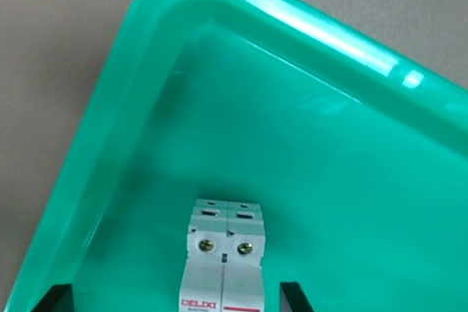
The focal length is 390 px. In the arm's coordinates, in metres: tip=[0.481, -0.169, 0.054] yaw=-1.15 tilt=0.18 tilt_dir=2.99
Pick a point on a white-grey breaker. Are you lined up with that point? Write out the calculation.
White-grey breaker: at (219, 306)
Where the gripper would land: (176, 293)
Error right in the image ~ 0.019 m
Error up in the image ~ -0.001 m
Image right, in the arm's axes = (cos(yaw), sin(yaw)) = (cos(-1.15), sin(-1.15)) = (0.408, -0.913)
Image up, in the arm's axes = (-sin(yaw), cos(yaw)) = (0.913, 0.408)
Move = error right * image right + error up * image up = 0.019 * (0.408, -0.913) + (-0.001) * (0.913, 0.408) = (0.007, -0.018) m
New position = tip + move = (0.481, -0.169) + (0.007, -0.018) = (0.488, -0.187) m
Length of the move = sqrt(0.007**2 + (-0.018)**2) = 0.019 m
Lined up (within 0.02 m)? 0.019 < 0.02, so yes
